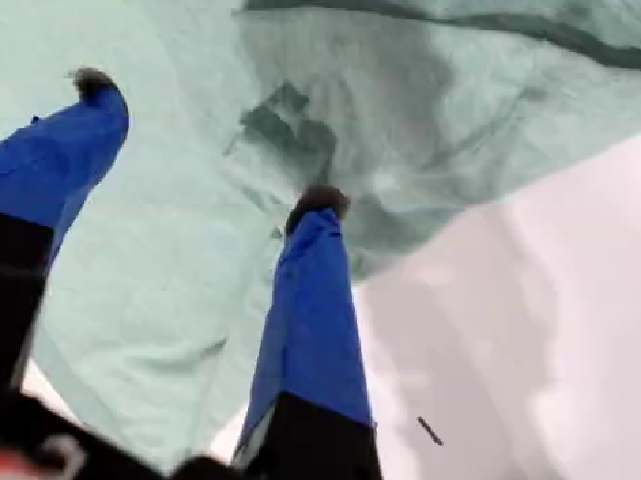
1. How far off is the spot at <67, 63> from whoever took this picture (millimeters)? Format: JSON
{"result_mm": 261}
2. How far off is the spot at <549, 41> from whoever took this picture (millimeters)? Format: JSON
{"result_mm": 205}
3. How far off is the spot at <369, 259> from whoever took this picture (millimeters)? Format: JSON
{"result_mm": 258}
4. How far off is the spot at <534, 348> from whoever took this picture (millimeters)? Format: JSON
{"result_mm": 253}
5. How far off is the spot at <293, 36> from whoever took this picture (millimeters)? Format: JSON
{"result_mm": 225}
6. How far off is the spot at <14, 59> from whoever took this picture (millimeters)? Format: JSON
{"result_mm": 271}
